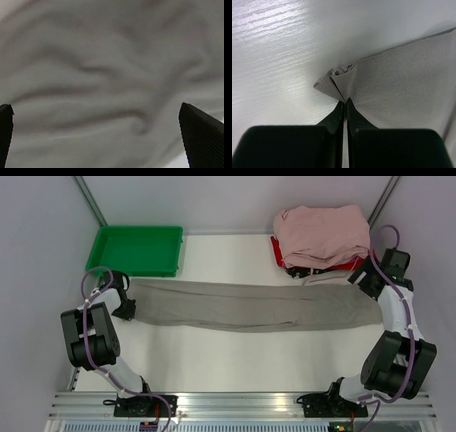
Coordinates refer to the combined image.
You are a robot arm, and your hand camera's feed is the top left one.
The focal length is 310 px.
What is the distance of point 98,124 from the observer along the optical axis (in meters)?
0.29

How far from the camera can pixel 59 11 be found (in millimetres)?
276

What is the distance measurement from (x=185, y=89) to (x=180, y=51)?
0.03 m

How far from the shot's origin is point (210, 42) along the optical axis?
258 mm

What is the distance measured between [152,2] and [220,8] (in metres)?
0.06

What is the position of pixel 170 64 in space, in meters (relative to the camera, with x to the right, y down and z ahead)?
(0.050, -0.017, 0.265)

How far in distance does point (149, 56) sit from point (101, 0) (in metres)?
0.06

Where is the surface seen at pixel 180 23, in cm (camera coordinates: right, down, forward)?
(5.7, -5.1, 25.9)

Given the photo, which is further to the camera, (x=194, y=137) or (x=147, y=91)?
(x=147, y=91)

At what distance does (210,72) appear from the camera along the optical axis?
0.26 m

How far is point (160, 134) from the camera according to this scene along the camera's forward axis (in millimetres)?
277

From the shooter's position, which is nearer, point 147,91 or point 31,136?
point 147,91

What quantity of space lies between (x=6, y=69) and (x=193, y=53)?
0.579 ft

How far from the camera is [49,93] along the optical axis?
0.29 metres

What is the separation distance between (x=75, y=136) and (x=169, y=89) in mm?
99

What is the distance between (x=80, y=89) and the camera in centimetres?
28.5

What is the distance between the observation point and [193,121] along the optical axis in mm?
133

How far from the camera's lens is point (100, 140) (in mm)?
289

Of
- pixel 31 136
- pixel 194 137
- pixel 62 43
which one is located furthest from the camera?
pixel 31 136

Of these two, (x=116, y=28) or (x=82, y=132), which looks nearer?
(x=116, y=28)

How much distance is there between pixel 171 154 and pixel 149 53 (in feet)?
0.31

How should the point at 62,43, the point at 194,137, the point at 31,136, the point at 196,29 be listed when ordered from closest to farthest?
the point at 194,137, the point at 196,29, the point at 62,43, the point at 31,136

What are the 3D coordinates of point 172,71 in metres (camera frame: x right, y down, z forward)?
(0.052, -0.011, 0.265)
